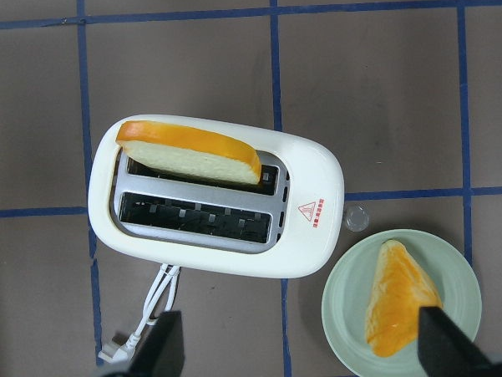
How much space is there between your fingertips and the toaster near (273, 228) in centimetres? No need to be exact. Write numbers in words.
eighteen centimetres

